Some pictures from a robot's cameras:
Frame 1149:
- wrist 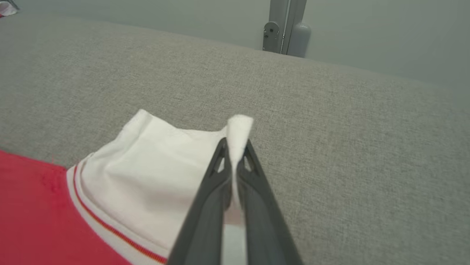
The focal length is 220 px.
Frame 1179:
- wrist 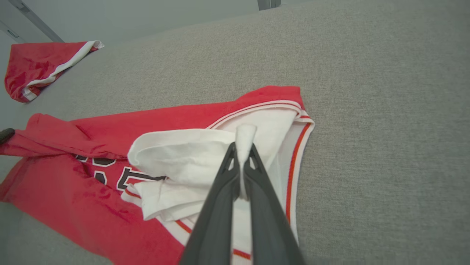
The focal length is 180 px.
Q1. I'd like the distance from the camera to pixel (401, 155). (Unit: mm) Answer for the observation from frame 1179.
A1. Somewhere near 140 mm.

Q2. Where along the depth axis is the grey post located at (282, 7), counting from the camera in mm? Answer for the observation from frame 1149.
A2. It's 471 mm away.

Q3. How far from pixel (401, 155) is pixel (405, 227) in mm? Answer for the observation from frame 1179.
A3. Looks like 53 mm.

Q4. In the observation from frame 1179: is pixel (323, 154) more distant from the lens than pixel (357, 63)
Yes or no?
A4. No

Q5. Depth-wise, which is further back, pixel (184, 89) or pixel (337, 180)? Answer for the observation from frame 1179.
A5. Farther: pixel (184, 89)

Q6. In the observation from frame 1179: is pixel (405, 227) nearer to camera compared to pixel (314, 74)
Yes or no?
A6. Yes

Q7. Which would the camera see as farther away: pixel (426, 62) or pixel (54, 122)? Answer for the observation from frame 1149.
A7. That's pixel (426, 62).

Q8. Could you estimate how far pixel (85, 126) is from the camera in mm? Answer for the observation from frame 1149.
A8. I'd say 194 mm.

